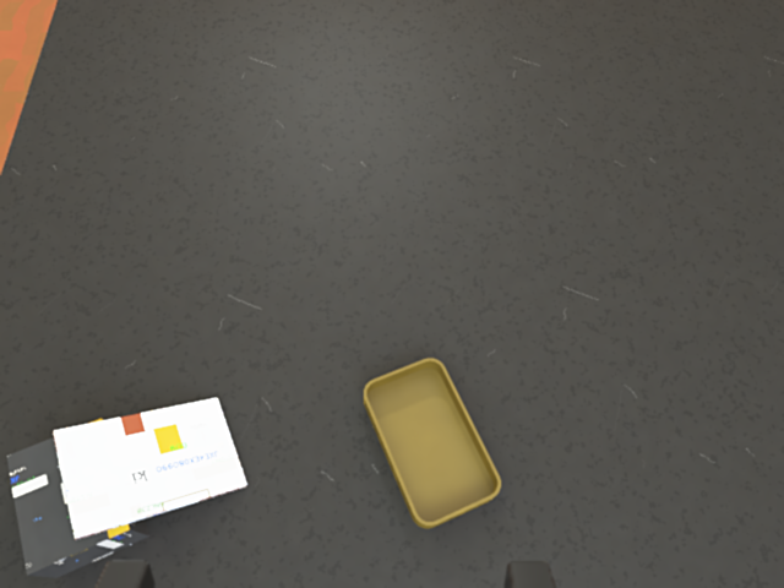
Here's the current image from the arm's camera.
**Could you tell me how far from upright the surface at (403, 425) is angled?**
~90°

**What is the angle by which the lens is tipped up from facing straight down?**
~28°

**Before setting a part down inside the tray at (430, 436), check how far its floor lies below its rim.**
~1.7 cm

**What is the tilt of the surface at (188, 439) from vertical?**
~61°

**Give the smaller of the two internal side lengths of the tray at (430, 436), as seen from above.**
~7.0 cm

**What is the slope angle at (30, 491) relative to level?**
~0°

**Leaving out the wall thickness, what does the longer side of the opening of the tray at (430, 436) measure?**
~12.1 cm

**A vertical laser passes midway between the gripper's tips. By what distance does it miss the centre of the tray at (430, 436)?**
~13.1 cm

